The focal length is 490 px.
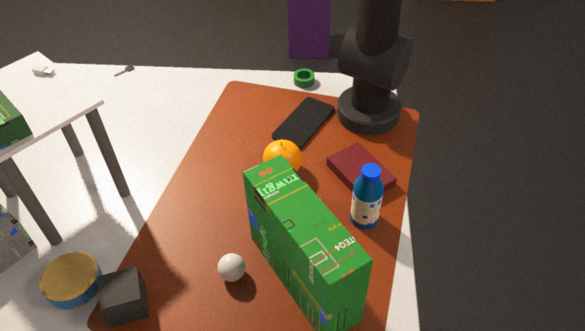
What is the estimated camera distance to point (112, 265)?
0.795m

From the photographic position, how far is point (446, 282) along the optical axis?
152.4cm

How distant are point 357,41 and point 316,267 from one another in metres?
0.458

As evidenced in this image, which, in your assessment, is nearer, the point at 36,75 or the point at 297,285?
the point at 297,285

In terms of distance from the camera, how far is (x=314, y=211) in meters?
0.652

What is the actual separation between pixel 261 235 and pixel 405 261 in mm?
236

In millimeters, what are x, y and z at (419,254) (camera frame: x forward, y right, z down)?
(1593, 408, 288)

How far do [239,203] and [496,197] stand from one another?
1.194m

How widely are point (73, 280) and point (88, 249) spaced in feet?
0.278

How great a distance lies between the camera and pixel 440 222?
5.507 feet

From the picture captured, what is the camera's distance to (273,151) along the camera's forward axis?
876 millimetres

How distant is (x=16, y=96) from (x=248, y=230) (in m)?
0.415

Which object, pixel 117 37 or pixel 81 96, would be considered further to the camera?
pixel 117 37

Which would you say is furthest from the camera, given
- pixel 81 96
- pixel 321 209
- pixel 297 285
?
pixel 81 96

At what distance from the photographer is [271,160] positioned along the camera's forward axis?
0.717m

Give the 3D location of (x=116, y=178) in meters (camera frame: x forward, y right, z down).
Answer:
(0.852, -0.303, 0.022)

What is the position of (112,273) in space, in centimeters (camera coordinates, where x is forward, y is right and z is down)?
(72.0, -26.3, 15.7)

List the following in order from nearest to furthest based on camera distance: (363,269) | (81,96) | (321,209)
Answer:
1. (363,269)
2. (321,209)
3. (81,96)

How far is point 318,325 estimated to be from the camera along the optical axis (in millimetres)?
687

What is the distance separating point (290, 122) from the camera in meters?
1.007

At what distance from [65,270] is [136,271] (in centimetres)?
12.0

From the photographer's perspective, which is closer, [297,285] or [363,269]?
[363,269]

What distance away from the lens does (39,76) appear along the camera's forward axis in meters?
0.779
